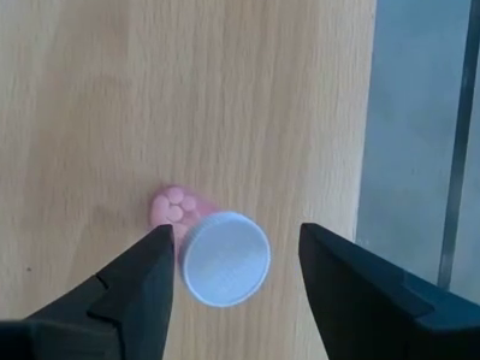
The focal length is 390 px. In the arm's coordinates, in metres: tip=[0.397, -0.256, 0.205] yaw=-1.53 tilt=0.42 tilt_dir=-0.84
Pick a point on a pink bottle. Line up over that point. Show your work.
Pink bottle: pixel (224, 255)
Going straight down, the gripper lands at: (243, 238)
Error right in the picture ≈ -0.005 m
Error up in the picture ≈ -0.005 m
Picture right, in the arm's axes = (cos(yaw), sin(yaw)) = (cos(-1.53), sin(-1.53)) = (0.041, -0.999)
Picture up, in the arm's axes = (-sin(yaw), cos(yaw)) = (0.999, 0.041)
Move = error right × picture right + error up × picture up = -0.005 × (0.041, -0.999) + (-0.005) × (0.999, 0.041) = (-0.005, 0.005) m
New position = tip + move = (0.397, -0.256) + (-0.005, 0.005) = (0.392, -0.251) m
Length of the move = √((-0.005)² + 0.005²) = 0.007 m
Lined up before the move (within 0.02 m)? 0.007 < 0.02, so yes
